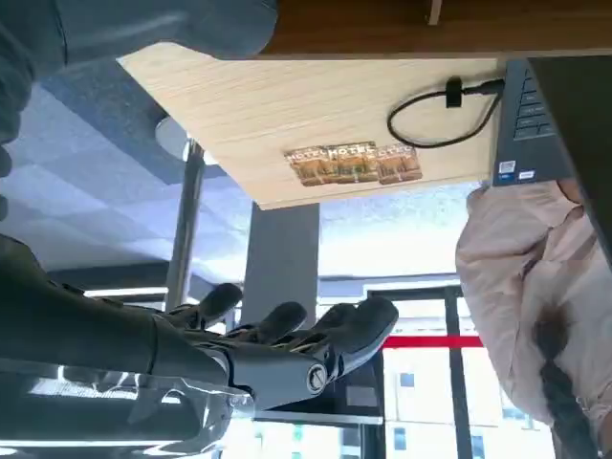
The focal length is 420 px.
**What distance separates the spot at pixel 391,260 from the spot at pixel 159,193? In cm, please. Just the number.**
163

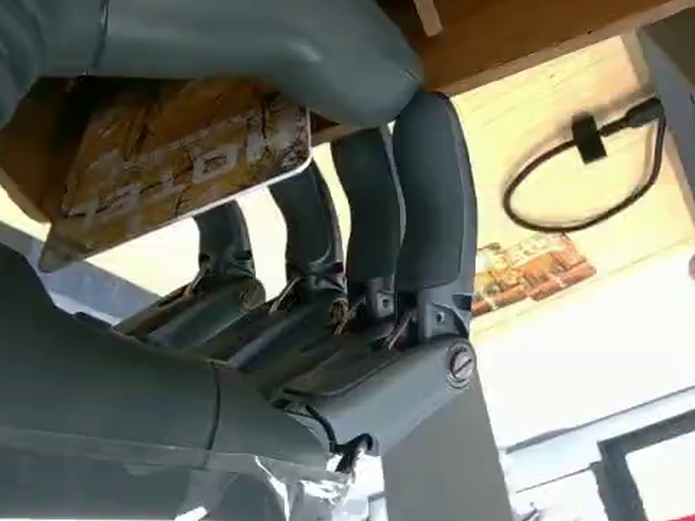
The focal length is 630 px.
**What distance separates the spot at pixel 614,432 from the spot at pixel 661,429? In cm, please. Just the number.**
27

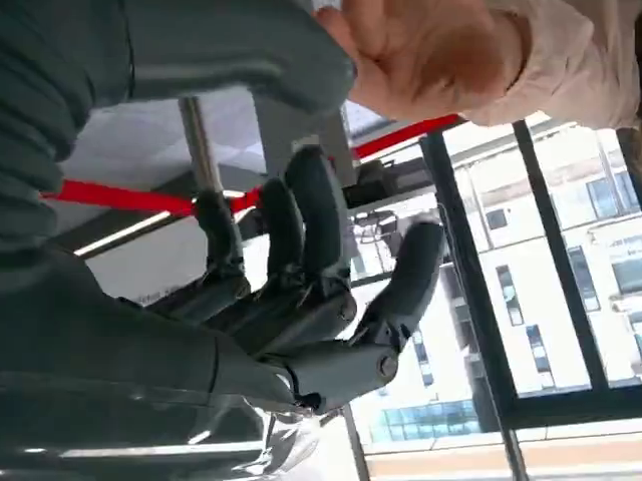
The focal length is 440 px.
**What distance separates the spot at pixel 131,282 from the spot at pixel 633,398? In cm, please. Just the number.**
360

